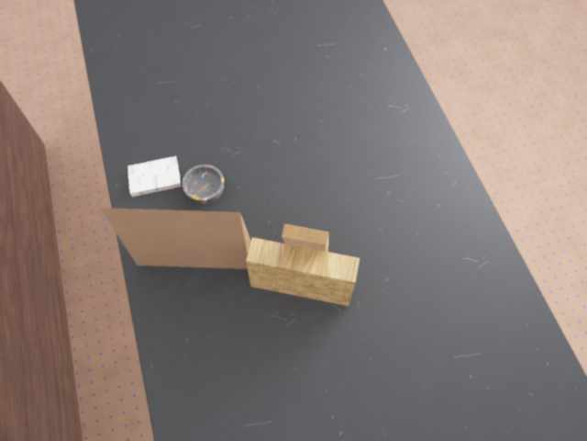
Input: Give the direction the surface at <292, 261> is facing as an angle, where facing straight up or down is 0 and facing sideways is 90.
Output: 0°
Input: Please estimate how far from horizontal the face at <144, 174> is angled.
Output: 10°
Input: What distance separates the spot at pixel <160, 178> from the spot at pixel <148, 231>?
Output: 17 cm
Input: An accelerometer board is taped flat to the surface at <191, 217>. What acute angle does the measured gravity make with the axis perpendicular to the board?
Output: 90°
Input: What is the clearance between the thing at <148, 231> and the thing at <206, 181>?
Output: 6 cm
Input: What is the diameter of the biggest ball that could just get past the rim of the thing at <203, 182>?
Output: 5 cm
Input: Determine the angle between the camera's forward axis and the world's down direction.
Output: 27°
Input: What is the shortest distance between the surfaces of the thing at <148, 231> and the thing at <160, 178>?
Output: 7 cm
